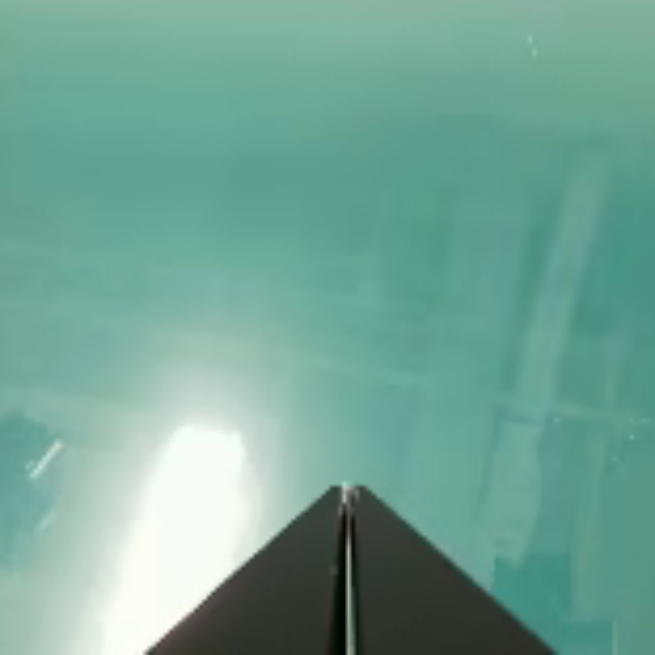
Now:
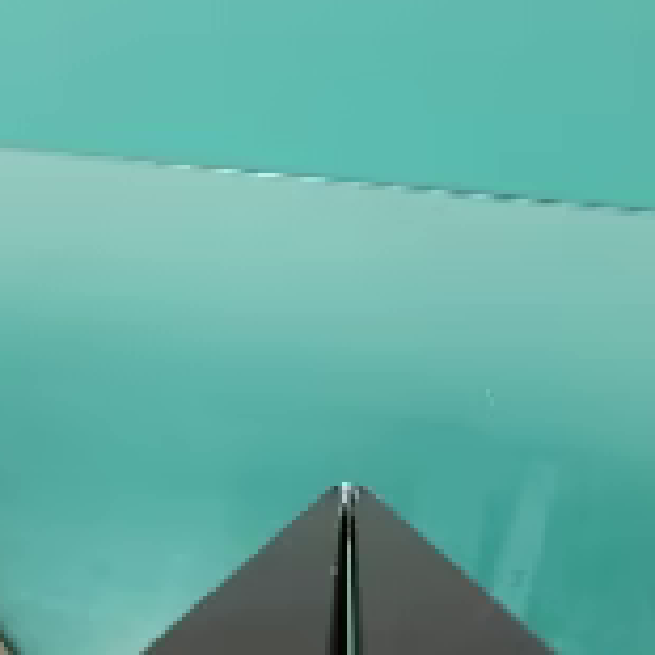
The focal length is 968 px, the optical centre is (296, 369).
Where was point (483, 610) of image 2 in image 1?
on the gripper
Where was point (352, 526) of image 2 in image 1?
on the gripper
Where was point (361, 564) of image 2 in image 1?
on the gripper
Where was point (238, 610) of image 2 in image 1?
on the gripper
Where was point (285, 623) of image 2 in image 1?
on the gripper
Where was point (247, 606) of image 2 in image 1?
on the gripper
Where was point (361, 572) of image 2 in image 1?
on the gripper
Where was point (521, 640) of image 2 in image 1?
on the gripper
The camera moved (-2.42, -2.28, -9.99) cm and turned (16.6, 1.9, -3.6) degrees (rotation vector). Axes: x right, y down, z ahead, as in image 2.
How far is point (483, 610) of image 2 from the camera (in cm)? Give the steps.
Match in image 1: it moves with the camera, so can't triangulate
Depth by eye ≈ 11.8 cm
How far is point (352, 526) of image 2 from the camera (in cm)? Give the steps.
Match in image 1: it moves with the camera, so can't triangulate
Depth by eye ≈ 15.0 cm
